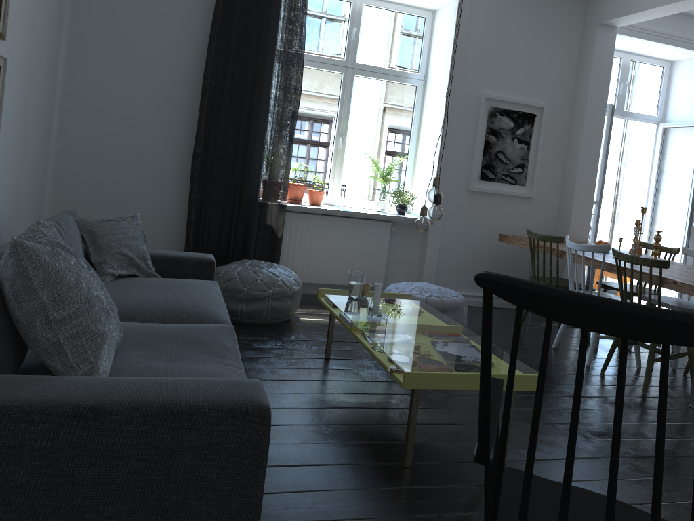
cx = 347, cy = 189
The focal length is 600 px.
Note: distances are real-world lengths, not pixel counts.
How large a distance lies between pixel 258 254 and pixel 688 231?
441 centimetres

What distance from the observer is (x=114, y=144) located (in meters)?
4.61

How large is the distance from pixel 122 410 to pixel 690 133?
17.3 meters

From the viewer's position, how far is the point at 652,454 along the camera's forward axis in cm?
273

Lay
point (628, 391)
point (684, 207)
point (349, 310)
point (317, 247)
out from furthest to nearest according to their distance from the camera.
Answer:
point (684, 207)
point (349, 310)
point (317, 247)
point (628, 391)

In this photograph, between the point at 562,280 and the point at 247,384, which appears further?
the point at 562,280

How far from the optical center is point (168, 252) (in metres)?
3.66

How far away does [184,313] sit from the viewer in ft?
9.01

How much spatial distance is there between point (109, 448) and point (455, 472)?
1.42 metres

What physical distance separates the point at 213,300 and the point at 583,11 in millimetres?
4565

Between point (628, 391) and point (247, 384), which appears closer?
point (247, 384)

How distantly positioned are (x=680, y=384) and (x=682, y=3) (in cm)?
287

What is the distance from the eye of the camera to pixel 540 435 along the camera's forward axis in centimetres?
281

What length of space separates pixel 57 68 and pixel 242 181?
155cm

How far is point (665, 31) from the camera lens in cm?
600

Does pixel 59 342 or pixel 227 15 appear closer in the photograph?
pixel 59 342

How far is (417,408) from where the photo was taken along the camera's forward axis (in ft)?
7.65

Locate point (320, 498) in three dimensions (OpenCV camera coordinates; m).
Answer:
(-0.09, 1.06, 2.04)

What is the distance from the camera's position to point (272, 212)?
4869 mm

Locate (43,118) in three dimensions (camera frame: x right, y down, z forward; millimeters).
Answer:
(-1999, -467, 3934)

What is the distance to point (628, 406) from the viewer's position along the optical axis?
3.38m

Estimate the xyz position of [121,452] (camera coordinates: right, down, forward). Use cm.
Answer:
(-55, 65, 147)

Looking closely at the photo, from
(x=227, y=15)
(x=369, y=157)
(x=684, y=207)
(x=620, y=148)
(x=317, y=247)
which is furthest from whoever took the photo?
(x=620, y=148)
